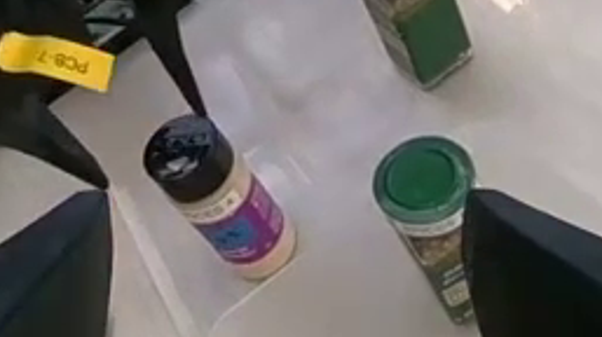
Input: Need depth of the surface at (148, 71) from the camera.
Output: 636mm
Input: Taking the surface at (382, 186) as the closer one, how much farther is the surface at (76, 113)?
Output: 289mm
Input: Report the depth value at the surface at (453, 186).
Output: 335mm
